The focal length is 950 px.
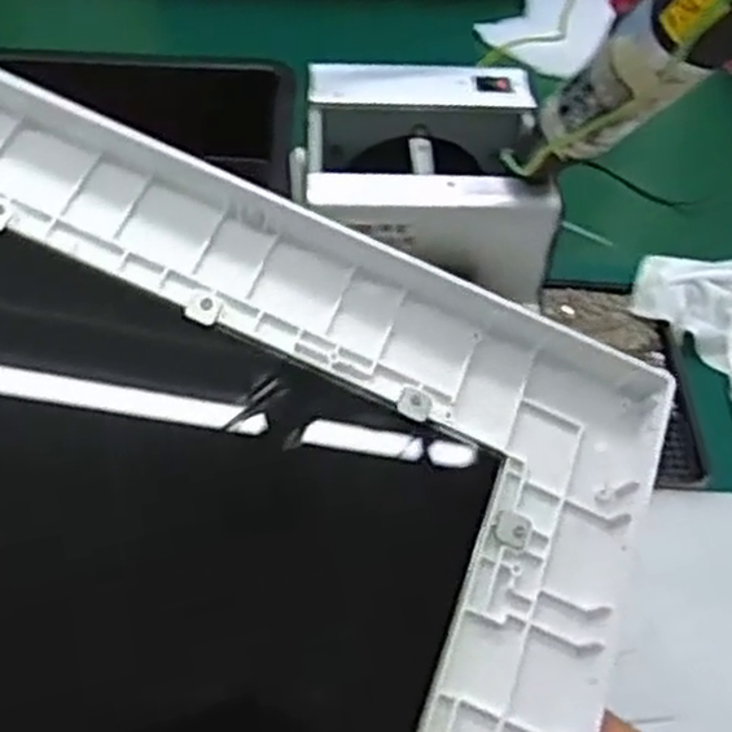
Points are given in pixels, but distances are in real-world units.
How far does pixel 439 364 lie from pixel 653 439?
7.2 centimetres

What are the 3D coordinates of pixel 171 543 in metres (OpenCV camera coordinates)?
(-0.211, 0.186, 1.042)

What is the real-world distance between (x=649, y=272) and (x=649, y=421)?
0.311 m

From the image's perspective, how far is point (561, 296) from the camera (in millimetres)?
602

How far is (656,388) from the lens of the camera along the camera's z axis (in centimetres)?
32.3

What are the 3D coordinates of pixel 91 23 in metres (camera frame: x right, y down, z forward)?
(-0.274, -0.343, 0.905)

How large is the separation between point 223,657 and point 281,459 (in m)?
0.221

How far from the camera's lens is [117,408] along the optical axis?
1010 millimetres

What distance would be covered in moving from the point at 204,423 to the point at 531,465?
2.446 feet

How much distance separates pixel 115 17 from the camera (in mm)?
904

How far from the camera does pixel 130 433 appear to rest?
1027mm

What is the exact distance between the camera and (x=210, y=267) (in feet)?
1.032

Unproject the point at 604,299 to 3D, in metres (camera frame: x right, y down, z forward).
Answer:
(0.147, -0.044, 0.596)

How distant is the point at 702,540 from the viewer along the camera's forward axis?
1.655ft

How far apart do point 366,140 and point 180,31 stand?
1.606 feet

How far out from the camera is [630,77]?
326 millimetres

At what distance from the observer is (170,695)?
1033 millimetres

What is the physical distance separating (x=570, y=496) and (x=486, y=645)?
0.056m
